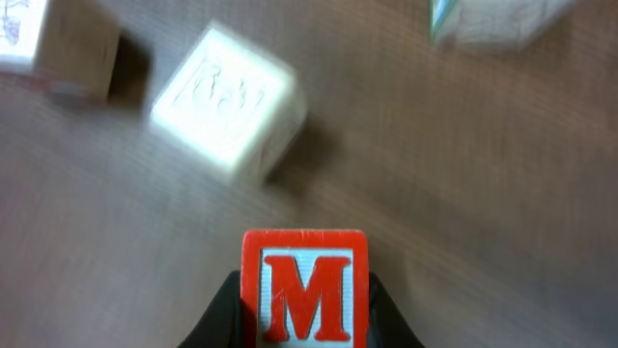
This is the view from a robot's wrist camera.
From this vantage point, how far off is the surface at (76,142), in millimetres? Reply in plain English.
The surface at (76,142) is at a depth of 116 mm.
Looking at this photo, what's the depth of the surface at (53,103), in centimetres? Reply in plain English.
From the viewpoint of this photo, the surface at (53,103) is 11.8 cm away.
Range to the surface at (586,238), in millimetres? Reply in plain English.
Seen from the camera, the surface at (586,238) lies at a depth of 98 mm.
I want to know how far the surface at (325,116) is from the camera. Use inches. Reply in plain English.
The camera sees the surface at (325,116) at a depth of 4.3 in.
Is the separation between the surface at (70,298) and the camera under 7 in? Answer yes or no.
yes
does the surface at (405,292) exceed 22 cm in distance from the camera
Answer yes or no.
no
